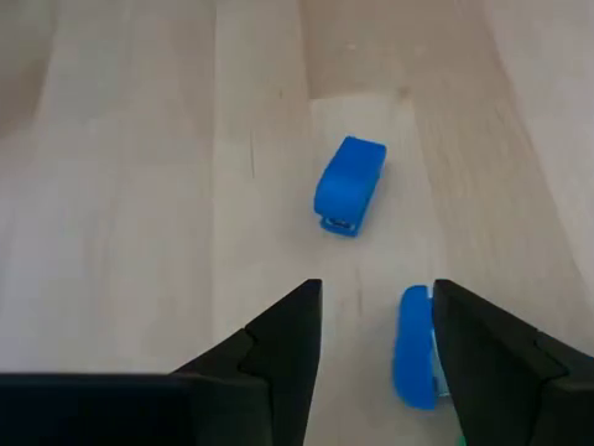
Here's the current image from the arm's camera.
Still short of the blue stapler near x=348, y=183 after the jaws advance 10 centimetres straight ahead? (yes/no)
No.
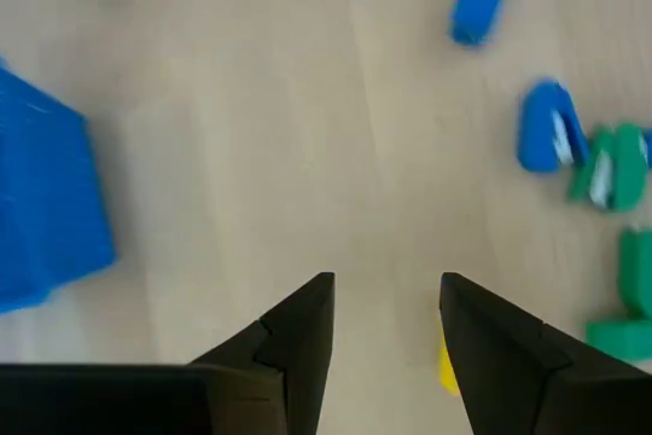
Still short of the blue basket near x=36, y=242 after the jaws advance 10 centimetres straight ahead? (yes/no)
No.
